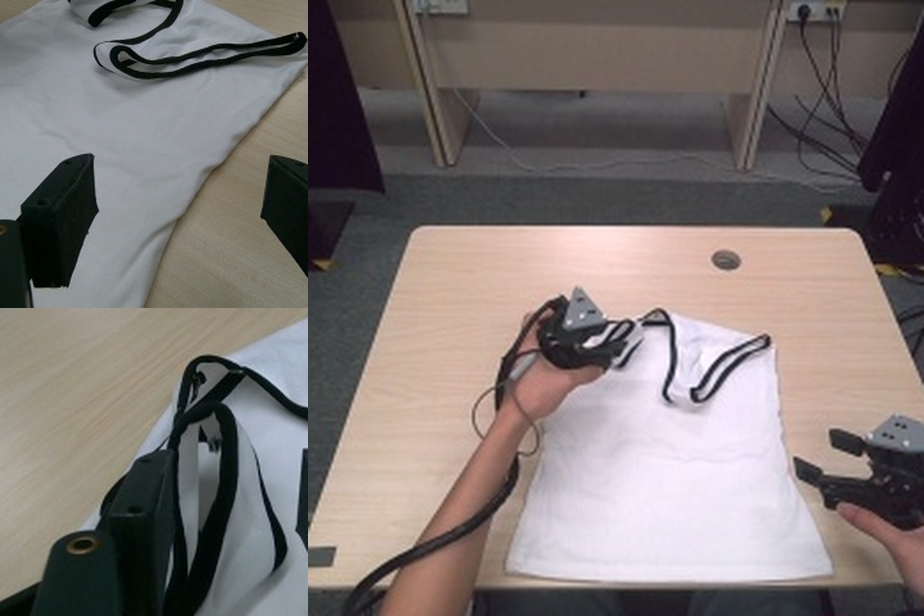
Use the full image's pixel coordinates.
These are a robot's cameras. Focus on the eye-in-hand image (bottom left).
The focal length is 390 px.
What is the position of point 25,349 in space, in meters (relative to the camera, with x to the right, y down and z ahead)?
(-0.092, -0.082, 0.293)

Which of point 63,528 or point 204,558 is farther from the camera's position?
point 63,528

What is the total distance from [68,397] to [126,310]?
9.7cm

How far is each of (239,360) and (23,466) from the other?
135 mm

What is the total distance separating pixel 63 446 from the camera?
0.222 m

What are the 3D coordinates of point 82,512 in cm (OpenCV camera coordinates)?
(-3.4, 2.4, 19.3)

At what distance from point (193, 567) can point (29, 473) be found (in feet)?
0.376

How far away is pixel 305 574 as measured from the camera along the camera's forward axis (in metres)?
0.147

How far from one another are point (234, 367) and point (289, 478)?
0.250ft

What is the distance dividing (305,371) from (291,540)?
10.2cm

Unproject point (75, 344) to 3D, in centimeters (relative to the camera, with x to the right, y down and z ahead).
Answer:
(-5.5, -8.5, 28.4)

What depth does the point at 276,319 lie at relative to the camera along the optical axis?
254 millimetres

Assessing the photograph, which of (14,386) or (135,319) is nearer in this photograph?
(14,386)

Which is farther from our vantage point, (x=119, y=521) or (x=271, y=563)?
(x=271, y=563)

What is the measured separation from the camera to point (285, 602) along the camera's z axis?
14.2cm

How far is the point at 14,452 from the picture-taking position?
229 mm

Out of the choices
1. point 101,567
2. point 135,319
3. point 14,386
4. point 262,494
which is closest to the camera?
point 101,567

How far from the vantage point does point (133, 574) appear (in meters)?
0.077

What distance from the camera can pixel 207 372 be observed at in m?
0.221

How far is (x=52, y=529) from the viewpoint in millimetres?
190

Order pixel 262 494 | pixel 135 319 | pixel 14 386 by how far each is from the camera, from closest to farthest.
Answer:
pixel 262 494, pixel 14 386, pixel 135 319

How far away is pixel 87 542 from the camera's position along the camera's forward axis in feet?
0.242

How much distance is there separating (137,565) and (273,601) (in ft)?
0.294
